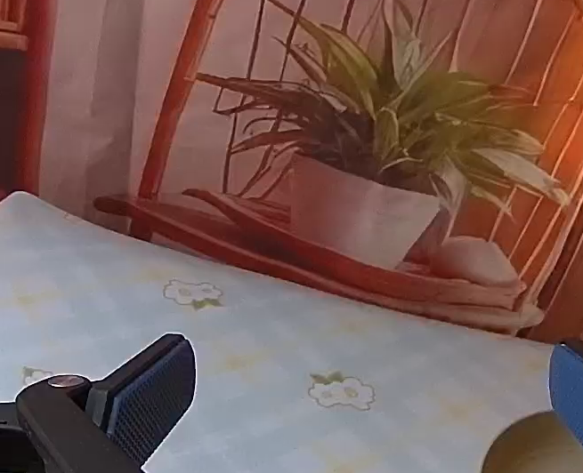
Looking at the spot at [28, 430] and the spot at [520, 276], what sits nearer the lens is the spot at [28, 430].
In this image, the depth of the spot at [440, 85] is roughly 0.552 metres.
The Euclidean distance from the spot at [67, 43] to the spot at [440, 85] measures 0.342 metres.
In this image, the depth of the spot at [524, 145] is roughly 0.566 metres.
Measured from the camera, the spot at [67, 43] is 0.577 metres away.
